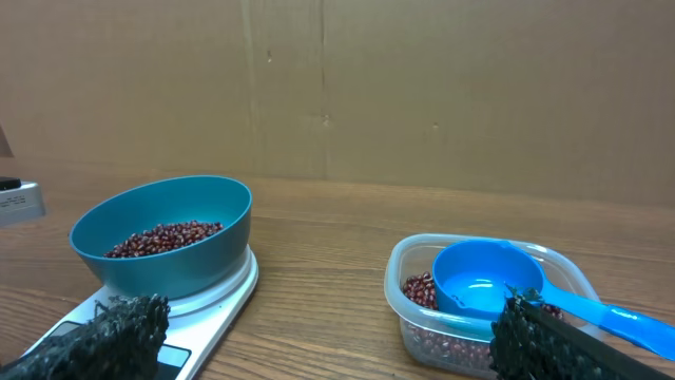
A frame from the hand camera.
(1) Work out how far the gripper fingertips are from the blue scoop. Measure in millimeters. Number only.
Solution: 273
(2) Does the scale at (205,311) sit on the left-hand side of the gripper in this picture? True or false?
Solution: true
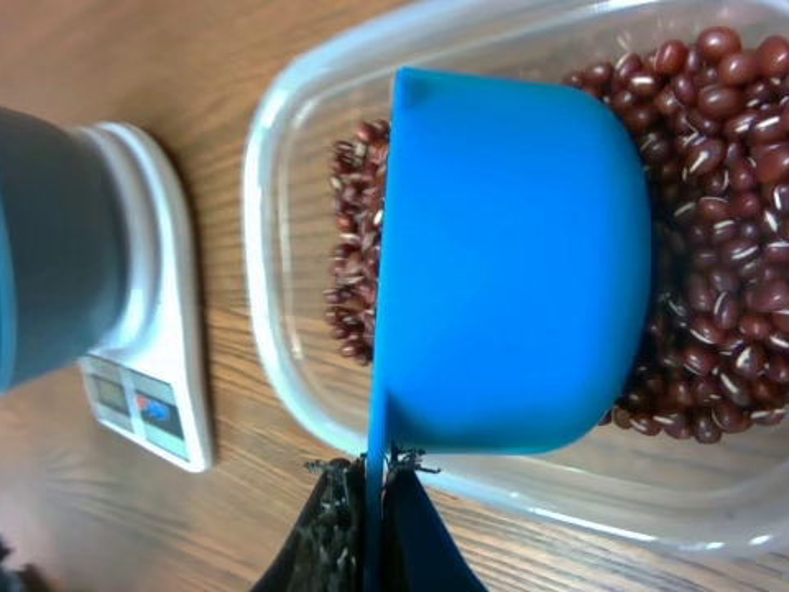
(3) Work out how far the gripper fingertips are from the white scale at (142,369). Measure in millimeters. Number only.
Solution: 299
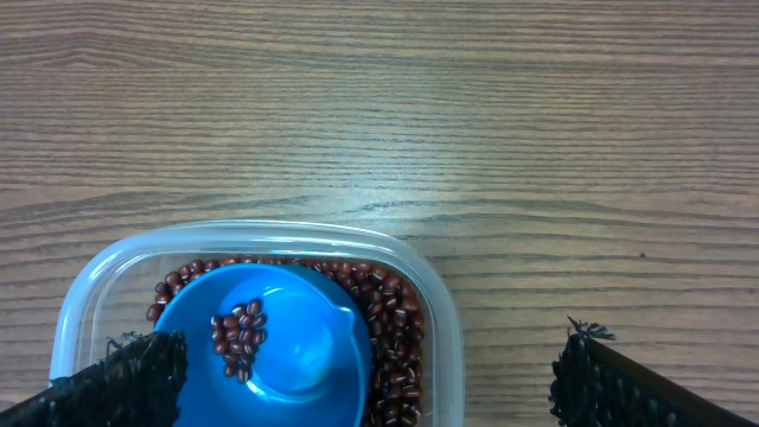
(4) Work out how far the gripper fingertips are from the blue scoop. Measure in millimeters. Number only.
Solution: 102
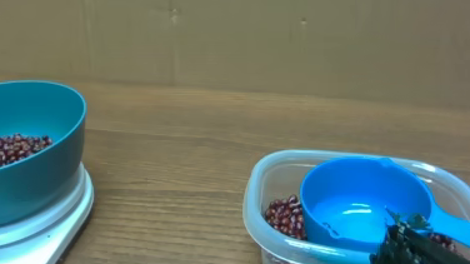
(5) Work out how far the gripper fingertips are from the bowl at (30,108). Measure in millimeters. Number only.
Solution: 361
